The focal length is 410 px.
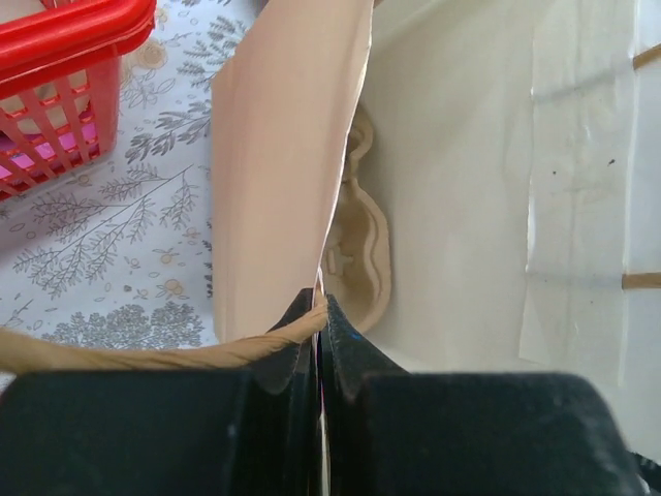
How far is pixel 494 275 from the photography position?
0.174m

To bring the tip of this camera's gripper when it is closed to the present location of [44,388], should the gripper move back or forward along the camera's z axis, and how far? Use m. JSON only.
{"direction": "back", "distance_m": 0.117}

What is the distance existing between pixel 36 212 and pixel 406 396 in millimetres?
390

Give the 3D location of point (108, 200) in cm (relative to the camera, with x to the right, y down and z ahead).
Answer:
(-18.7, -4.5, 35.3)

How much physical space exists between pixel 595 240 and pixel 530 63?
0.074 metres

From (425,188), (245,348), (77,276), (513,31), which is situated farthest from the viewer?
(77,276)

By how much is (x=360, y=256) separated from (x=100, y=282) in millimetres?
254

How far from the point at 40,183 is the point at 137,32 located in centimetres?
22.8

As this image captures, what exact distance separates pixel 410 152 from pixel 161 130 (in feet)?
0.867

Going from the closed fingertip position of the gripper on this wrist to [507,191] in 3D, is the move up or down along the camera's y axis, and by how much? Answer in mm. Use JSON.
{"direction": "up", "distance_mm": 43}

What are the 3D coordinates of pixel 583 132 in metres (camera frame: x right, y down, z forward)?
(0.100, -0.046, 0.153)

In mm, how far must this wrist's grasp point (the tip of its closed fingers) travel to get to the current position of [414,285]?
68

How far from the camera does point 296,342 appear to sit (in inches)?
3.69

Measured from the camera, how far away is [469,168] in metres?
0.181

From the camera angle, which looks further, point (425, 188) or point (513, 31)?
point (425, 188)

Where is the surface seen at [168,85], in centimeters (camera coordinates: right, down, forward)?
(-14.3, -15.5, 37.5)

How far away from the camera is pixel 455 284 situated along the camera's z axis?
184mm

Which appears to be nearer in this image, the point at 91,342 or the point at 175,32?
the point at 91,342

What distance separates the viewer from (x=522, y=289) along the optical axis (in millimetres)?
167

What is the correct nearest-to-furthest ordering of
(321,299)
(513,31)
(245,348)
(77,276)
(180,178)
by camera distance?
1. (245,348)
2. (321,299)
3. (513,31)
4. (77,276)
5. (180,178)

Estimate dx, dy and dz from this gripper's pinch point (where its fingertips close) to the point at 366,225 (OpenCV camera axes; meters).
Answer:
(0.024, -0.031, 0.060)

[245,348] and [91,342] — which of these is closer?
[245,348]

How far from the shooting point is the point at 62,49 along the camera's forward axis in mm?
138

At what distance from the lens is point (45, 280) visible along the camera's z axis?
1.094ft

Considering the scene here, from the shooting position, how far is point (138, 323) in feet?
1.171

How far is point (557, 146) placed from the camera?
0.159 meters

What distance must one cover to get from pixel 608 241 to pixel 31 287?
1.284ft
